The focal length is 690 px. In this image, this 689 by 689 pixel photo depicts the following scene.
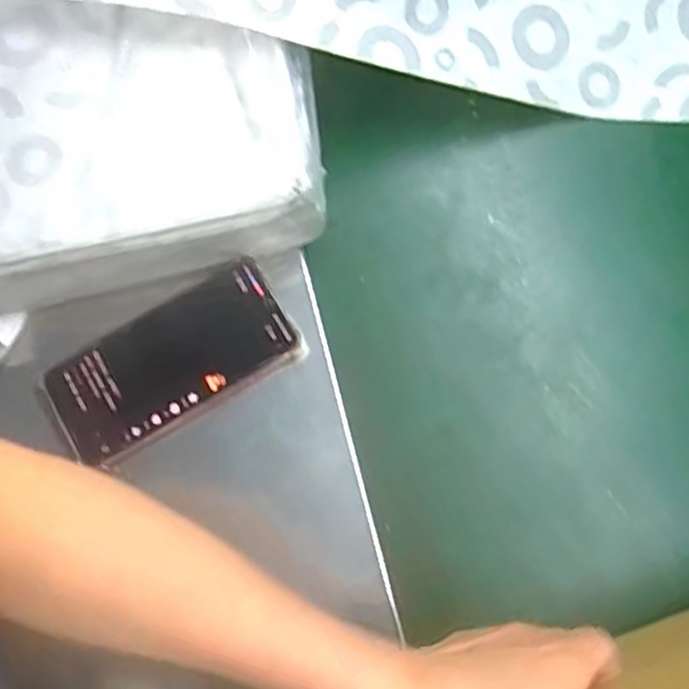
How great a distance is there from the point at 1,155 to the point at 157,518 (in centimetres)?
28.2

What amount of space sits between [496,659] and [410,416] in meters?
0.212

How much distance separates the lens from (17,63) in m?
0.455

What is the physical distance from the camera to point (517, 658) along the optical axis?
29.1cm

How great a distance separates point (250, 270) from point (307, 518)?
0.169 m

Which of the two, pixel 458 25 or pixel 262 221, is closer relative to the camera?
pixel 262 221

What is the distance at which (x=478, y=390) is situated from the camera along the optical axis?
0.487m

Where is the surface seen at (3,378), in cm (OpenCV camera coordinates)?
(-26.7, 2.7, 53.8)

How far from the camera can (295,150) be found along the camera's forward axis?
0.427 meters

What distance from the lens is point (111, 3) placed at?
17.12 inches

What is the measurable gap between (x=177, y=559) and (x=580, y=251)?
0.372 metres

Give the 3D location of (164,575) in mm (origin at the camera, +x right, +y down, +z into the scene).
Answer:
(-71, 91, 273)

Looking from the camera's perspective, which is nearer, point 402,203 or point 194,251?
point 194,251

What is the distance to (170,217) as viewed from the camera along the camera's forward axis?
1.392 ft

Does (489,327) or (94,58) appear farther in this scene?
(489,327)

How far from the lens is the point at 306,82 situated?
0.466 m

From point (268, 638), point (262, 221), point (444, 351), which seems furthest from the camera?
point (444, 351)

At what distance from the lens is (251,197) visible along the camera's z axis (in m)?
0.424

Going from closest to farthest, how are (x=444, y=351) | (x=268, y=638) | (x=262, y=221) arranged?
(x=268, y=638) → (x=262, y=221) → (x=444, y=351)

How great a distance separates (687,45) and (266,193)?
0.368 meters

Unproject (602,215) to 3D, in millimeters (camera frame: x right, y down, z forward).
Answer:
(194, -97, 519)

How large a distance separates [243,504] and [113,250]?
18.1cm

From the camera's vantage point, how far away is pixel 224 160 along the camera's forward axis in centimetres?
42.8
